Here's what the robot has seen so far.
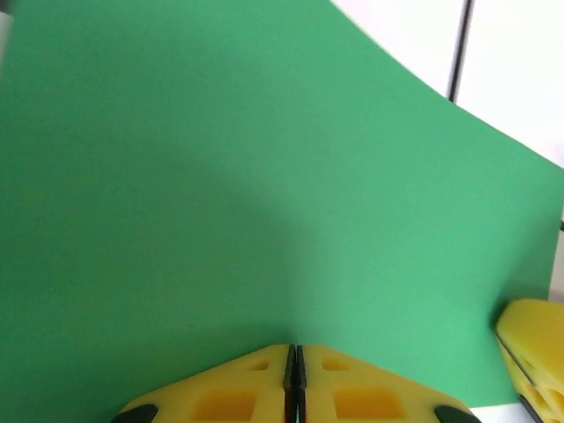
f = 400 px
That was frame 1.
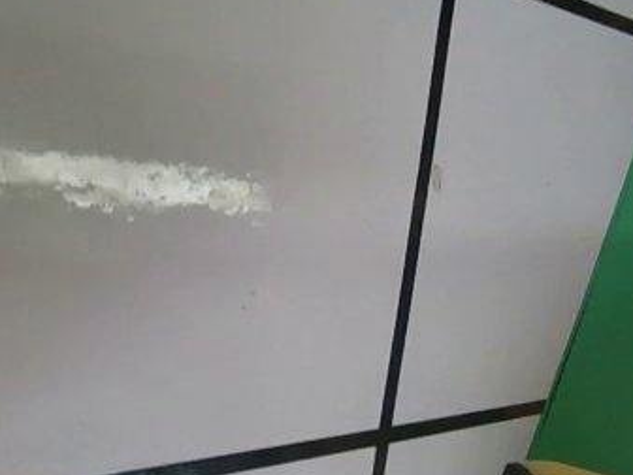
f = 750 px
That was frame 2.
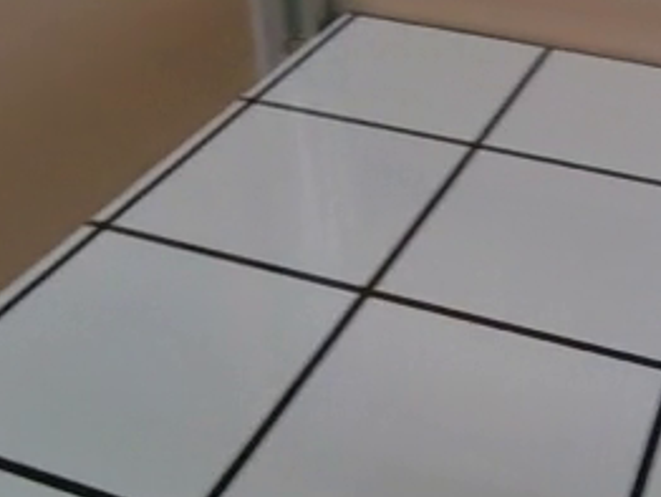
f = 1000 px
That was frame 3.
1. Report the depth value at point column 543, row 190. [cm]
36.6
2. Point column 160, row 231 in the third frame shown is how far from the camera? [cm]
36.2
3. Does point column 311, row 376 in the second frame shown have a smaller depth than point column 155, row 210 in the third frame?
Yes.
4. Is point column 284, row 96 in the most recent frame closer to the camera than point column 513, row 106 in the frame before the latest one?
No.
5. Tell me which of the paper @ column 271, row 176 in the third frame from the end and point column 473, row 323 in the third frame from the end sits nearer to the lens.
paper @ column 271, row 176 in the third frame from the end
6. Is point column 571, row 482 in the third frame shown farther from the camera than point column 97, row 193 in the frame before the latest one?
Yes.
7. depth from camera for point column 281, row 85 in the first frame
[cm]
8.9
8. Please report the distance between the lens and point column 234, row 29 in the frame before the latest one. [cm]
12.1
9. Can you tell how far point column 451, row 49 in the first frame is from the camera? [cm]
11.9
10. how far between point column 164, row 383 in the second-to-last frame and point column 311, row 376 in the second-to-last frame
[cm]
3.3
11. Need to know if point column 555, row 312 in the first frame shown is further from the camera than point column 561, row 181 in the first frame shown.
No.
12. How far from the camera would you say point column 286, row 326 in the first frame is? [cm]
9.4
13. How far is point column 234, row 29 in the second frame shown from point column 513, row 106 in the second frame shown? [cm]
7.7
